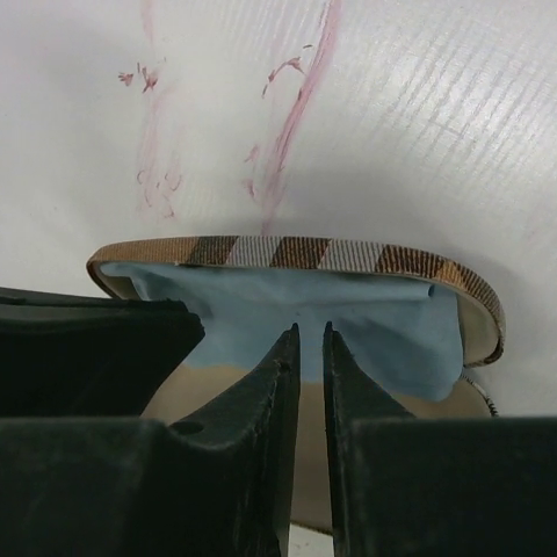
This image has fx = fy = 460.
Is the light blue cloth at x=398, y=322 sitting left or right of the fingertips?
right

